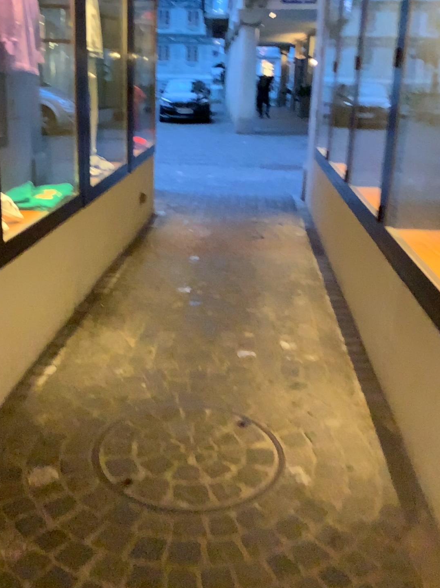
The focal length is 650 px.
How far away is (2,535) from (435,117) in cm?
230

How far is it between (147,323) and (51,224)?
0.72m

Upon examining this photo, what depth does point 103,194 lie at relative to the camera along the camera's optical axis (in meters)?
4.05

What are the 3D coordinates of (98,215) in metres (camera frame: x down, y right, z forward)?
(-0.48, -0.75, 3.93)

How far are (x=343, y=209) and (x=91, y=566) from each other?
2.30 meters

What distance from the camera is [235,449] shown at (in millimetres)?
2311

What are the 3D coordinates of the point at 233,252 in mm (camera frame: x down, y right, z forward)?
(-297, 92, 4659)

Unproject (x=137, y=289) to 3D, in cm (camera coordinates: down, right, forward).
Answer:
(-3, -50, 393)

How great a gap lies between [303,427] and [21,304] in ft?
4.16

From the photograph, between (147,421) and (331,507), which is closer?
(331,507)

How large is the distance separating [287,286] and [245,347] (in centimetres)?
96

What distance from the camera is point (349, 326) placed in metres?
3.36

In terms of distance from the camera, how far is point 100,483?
208 centimetres

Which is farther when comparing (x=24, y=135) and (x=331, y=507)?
(x=24, y=135)

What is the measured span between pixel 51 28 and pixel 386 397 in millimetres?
2436

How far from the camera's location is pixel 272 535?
6.20 feet

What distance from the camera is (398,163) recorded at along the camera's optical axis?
9.45 feet

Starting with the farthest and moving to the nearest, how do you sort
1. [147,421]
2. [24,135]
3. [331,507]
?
[24,135]
[147,421]
[331,507]

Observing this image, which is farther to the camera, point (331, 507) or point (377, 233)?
point (377, 233)

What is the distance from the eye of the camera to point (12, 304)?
2619 millimetres

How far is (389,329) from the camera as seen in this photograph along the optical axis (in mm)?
2494

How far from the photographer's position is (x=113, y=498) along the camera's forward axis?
2.01 metres

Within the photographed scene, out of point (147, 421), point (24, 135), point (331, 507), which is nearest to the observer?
point (331, 507)
